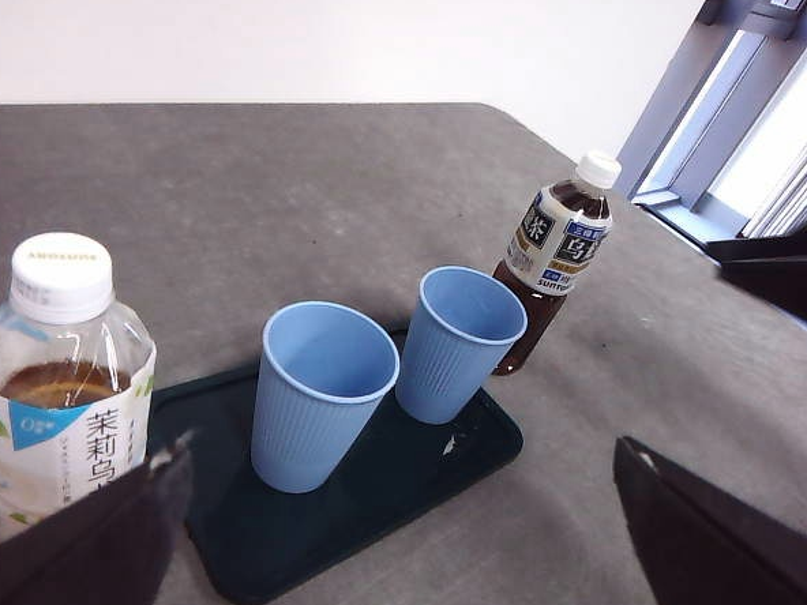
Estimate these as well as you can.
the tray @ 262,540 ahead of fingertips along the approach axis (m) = 0.203
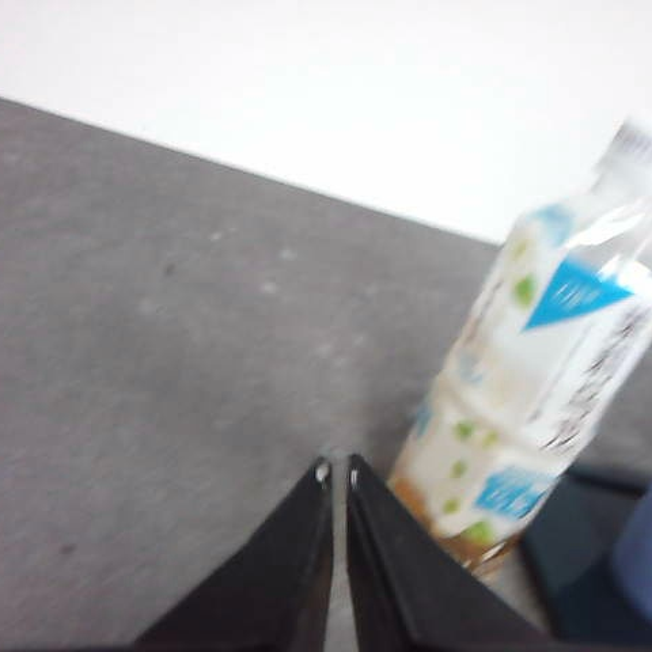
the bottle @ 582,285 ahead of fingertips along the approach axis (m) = 0.088
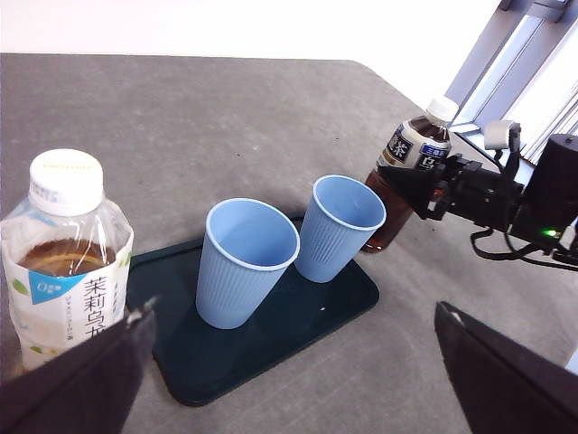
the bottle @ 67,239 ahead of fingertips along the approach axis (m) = 0.080
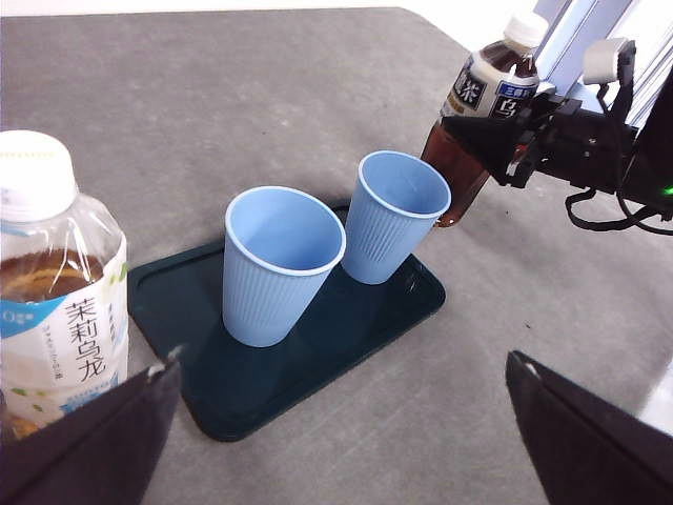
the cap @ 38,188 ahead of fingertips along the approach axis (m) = 0.054
